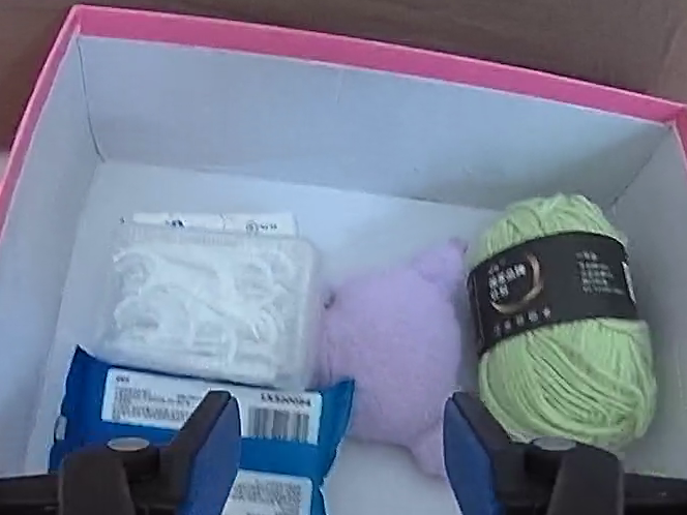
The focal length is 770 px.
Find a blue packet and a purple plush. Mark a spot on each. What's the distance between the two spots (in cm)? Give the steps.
Blue packet: pixel (289, 429), depth: about 29.8 cm
Purple plush: pixel (392, 335), depth: about 32.2 cm
Offset across the image: about 5.5 cm
Depth offset = 32.2 - 29.8 = 2.4 cm
Total distance = sqrt(offset across the image^2 + depth offset^2) = sqrt(5.5^2 + 2.4^2) = 6.0 cm
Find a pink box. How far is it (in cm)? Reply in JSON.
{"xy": [392, 149], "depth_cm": 37.1}
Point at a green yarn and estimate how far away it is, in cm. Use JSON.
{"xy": [583, 383], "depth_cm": 29.1}
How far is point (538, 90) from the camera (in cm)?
33.0
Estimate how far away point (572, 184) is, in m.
0.387
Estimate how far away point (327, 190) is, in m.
0.402
